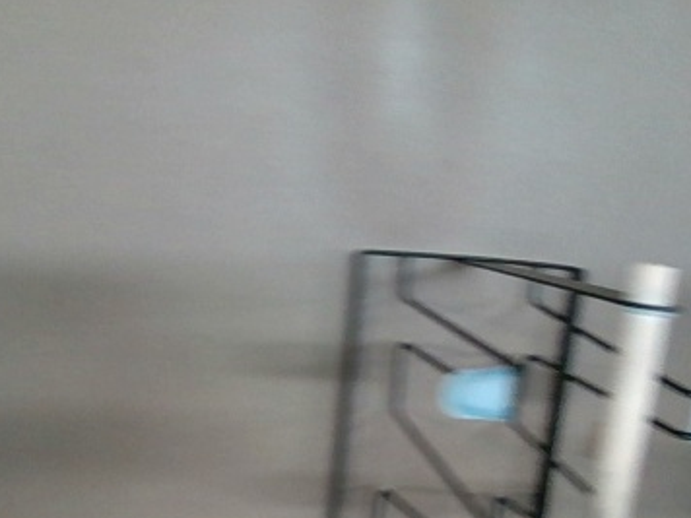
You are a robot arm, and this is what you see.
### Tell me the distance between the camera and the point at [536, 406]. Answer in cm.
Estimated at 46.2 cm.

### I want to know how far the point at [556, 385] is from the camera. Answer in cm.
Looks like 46.2 cm.

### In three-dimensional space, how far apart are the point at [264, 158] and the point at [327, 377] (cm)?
Around 12.9 cm.

